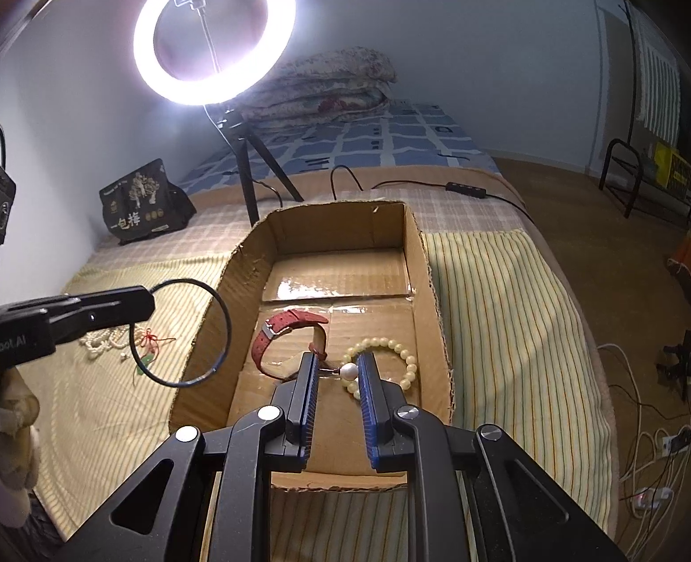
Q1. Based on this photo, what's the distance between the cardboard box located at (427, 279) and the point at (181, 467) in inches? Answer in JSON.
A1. {"answer_in": 7.5}

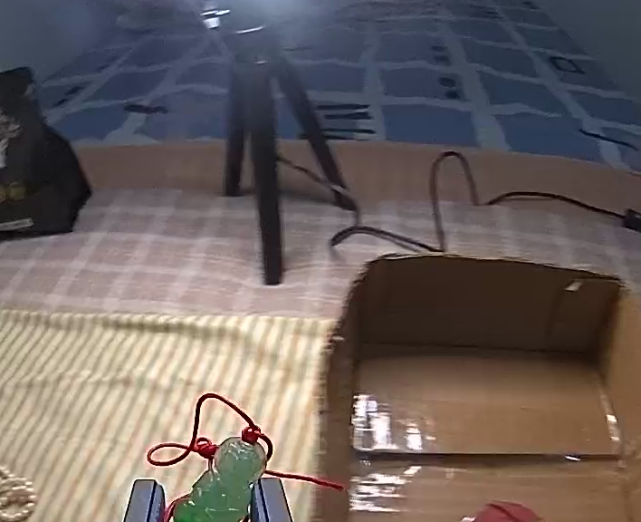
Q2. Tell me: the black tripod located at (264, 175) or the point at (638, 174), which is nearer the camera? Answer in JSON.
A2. {"answer": "black tripod located at (264, 175)"}

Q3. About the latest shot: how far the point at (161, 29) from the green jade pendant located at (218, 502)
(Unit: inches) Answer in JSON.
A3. {"answer_in": 44.7}

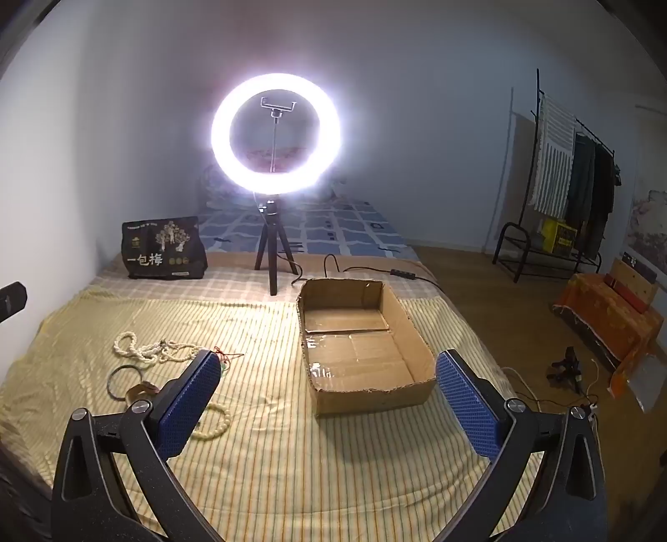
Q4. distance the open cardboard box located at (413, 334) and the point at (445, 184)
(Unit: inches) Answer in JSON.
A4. {"answer_in": 69.0}

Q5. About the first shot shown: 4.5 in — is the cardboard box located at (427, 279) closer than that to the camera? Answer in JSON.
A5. {"answer": false}

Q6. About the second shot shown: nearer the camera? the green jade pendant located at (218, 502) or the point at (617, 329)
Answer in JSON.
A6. {"answer": "green jade pendant located at (218, 502)"}

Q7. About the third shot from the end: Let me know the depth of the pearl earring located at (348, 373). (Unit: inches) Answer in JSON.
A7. {"answer_in": 5.1}

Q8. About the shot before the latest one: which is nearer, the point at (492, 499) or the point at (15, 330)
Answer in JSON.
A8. {"answer": "point at (492, 499)"}

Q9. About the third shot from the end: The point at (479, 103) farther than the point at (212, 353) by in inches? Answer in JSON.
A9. {"answer_in": 38.8}

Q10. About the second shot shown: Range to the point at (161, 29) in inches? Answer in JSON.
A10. {"answer_in": 42.1}

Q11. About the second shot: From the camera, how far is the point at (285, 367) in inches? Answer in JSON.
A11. {"answer_in": 12.9}

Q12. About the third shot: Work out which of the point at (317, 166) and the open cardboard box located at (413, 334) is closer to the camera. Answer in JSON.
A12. {"answer": "open cardboard box located at (413, 334)"}

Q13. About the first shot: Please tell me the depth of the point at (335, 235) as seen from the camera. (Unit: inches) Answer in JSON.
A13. {"answer_in": 12.4}

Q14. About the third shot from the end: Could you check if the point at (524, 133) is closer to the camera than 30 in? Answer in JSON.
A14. {"answer": false}

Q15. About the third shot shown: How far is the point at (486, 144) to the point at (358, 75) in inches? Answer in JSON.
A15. {"answer_in": 44.4}

